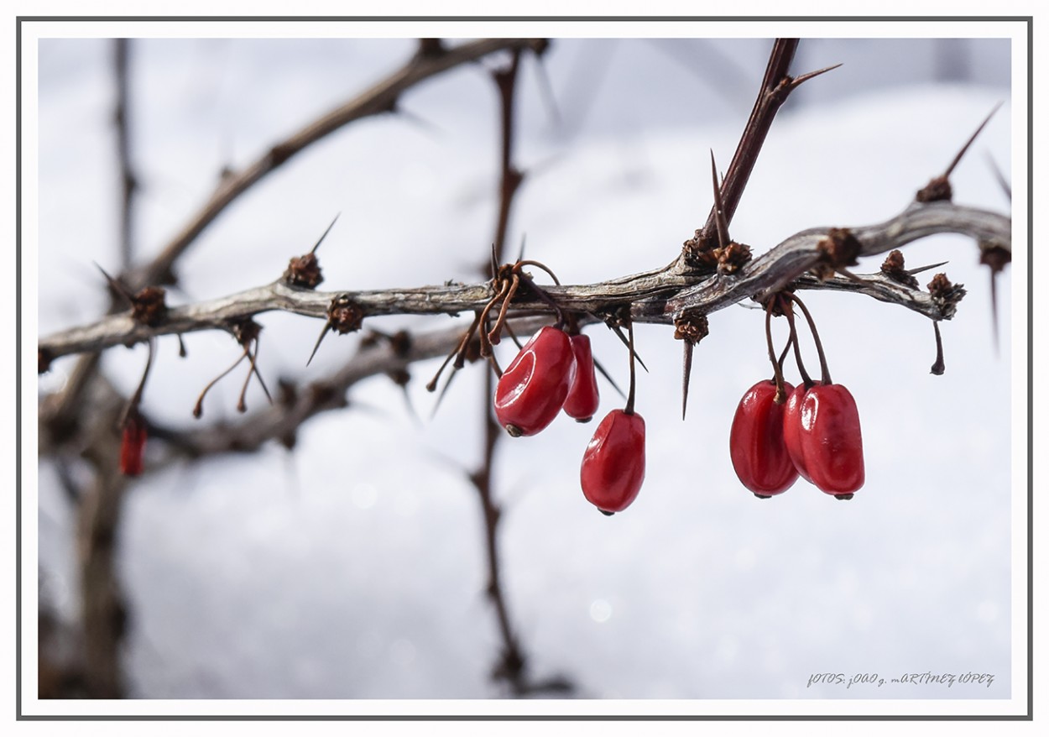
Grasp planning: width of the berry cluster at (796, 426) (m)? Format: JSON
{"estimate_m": 0.012}
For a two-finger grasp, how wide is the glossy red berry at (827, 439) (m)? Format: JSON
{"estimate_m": 0.006}
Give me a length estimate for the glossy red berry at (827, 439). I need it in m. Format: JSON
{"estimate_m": 0.010}
